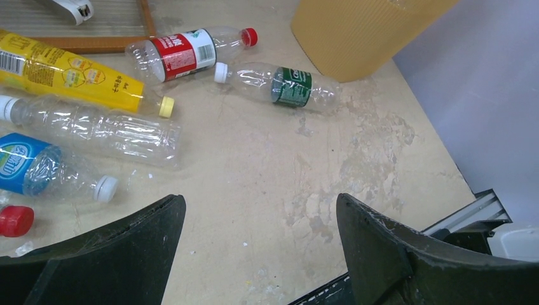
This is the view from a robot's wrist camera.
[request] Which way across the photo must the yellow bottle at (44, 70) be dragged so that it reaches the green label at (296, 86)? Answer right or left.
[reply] right
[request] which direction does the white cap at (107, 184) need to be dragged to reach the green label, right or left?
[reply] right
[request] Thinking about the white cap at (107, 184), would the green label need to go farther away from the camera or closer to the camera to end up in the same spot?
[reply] closer
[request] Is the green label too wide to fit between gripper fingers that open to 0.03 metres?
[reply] Yes
